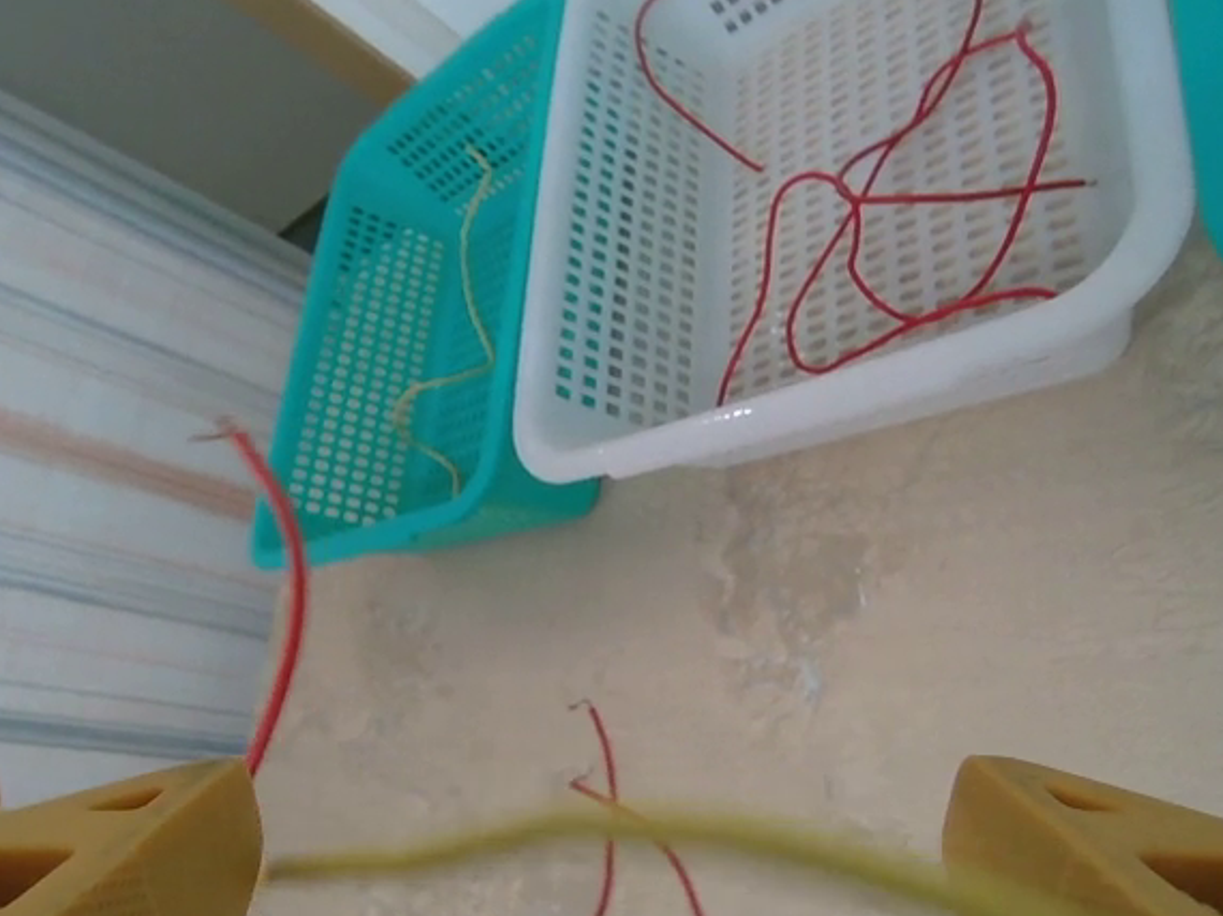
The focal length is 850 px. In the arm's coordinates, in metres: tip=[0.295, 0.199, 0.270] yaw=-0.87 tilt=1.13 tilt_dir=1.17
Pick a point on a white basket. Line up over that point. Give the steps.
White basket: at (649, 239)
Spot straight below the gripper: (1185, 882)
Error right in the image ≈ -0.151 m
Error up in the image ≈ 0.319 m
Image right, in the arm's axes = (cos(yaw), sin(yaw)) = (cos(-0.87), sin(-0.87)) = (0.645, -0.764)
Image up, in the arm's axes = (-sin(yaw), cos(yaw)) = (0.764, 0.645)
Move = error right * image right + error up * image up = -0.151 * (0.645, -0.764) + 0.319 * (0.764, 0.645) = (0.146, 0.321) m
New position = tip + move = (0.295, 0.199) + (0.146, 0.321) = (0.441, 0.520) m
Distance to move = sqrt(0.146^2 + 0.321^2) = 0.353 m
Already lined up (within 0.02 m)? 0.353 >= 0.02, so no
